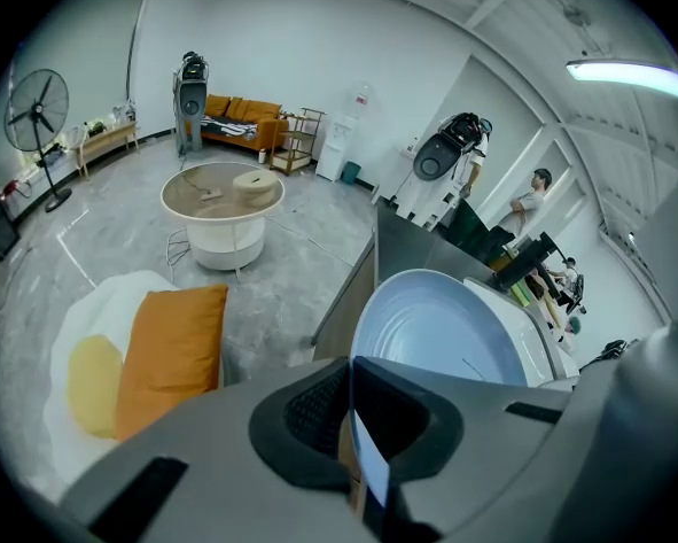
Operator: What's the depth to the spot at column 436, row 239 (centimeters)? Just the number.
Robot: 33.8
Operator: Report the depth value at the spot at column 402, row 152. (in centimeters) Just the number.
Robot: 164.6
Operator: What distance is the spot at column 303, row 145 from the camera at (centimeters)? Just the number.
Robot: 209.0
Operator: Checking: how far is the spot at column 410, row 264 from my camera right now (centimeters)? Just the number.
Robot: 23.7
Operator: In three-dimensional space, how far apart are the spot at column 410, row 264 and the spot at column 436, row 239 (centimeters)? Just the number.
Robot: 15.9
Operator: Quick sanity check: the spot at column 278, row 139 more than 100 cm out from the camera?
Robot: yes
